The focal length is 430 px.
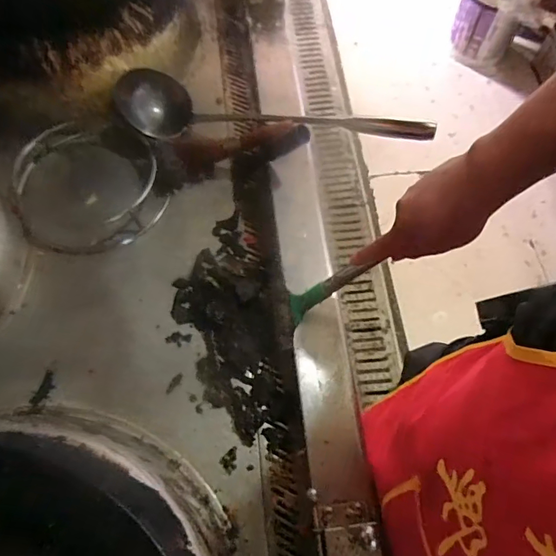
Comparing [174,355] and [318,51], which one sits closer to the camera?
[174,355]

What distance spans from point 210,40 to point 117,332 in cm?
61.5

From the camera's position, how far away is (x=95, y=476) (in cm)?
45.1

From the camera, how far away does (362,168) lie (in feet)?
5.195

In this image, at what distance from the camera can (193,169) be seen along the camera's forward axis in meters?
0.749

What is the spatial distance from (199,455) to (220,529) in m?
0.094

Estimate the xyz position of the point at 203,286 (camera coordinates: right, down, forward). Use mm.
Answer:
(-109, 15, 636)

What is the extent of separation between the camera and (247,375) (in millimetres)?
594

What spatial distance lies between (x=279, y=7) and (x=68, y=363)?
0.699 metres

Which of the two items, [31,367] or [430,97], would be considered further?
[430,97]

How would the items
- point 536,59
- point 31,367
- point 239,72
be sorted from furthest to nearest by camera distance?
point 536,59 > point 239,72 > point 31,367

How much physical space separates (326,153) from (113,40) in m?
0.967

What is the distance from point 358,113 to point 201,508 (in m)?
1.586

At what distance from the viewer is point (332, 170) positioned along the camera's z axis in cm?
159.8

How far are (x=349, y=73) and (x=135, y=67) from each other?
121.1 cm

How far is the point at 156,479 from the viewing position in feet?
1.566

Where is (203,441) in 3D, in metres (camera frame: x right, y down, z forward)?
(-0.099, 0.219, 0.558)

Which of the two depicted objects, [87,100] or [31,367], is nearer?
[31,367]

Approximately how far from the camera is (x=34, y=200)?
2.357 ft

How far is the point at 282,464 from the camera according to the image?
0.551 meters

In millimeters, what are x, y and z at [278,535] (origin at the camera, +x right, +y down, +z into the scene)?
(1, 323, 513)

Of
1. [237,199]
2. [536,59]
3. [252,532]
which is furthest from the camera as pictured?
[536,59]

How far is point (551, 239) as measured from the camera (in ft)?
4.674
